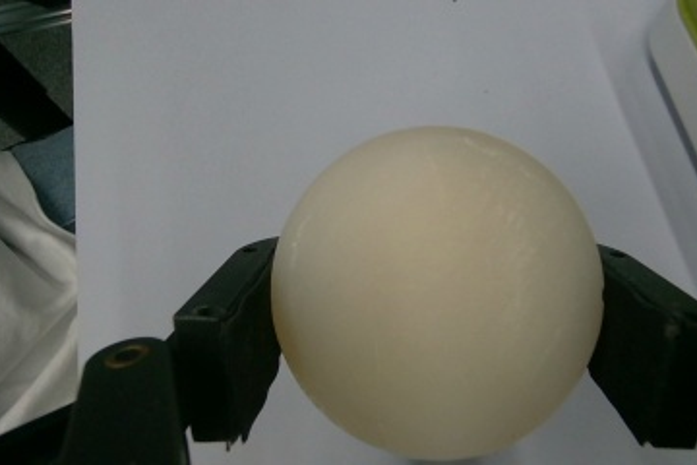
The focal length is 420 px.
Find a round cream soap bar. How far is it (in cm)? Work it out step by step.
Location: (438, 276)
Edges: (273, 293), (601, 293)
Size in pixels = 601 − 273 = 328 px
Actual size ≈ 5.9 cm
Distance from the camera = focal length × actual size ÷ size in pixels = 420 × 5.9 ÷ 328 = 7.6 cm
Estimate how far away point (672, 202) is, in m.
0.152
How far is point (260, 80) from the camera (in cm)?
18.2
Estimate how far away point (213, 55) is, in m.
0.188
